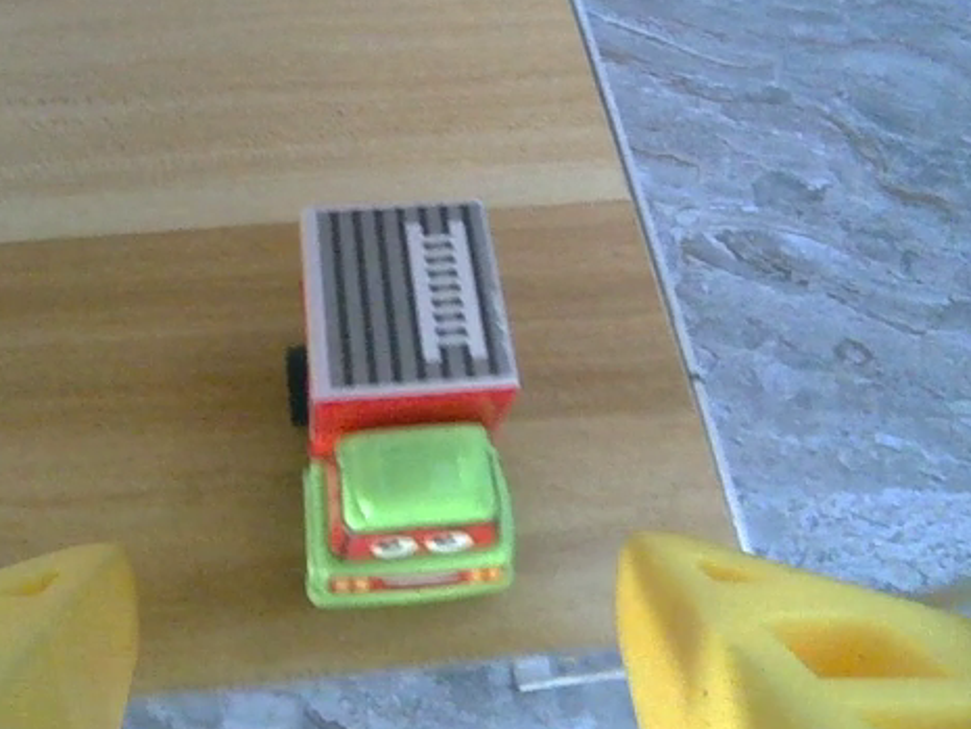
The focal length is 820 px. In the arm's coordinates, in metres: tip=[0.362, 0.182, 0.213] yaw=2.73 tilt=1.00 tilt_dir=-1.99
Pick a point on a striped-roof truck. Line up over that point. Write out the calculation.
Striped-roof truck: pixel (404, 431)
Spot straight below the gripper: (376, 614)
Gap right in the image ~ 0.004 m
Gap up in the image ~ 0.019 m
Image right, in the arm's axes = (cos(yaw), sin(yaw)) = (cos(2.73), sin(2.73)) = (-0.916, 0.400)
Image up, in the arm's axes = (-sin(yaw), cos(yaw)) = (-0.400, -0.916)
Move = gap right * image right + gap up * image up = 0.004 * (-0.916, 0.400) + 0.019 * (-0.400, -0.916) = (-0.011, -0.016) m
Goal = tip + move = (0.362, 0.182) + (-0.011, -0.016) = (0.351, 0.166) m
Distance to move = sqrt((-0.011)**2 + (-0.016)**2) = 0.019 m
Lined up before the move (within 0.02 m)? 0.019 < 0.02, so yes
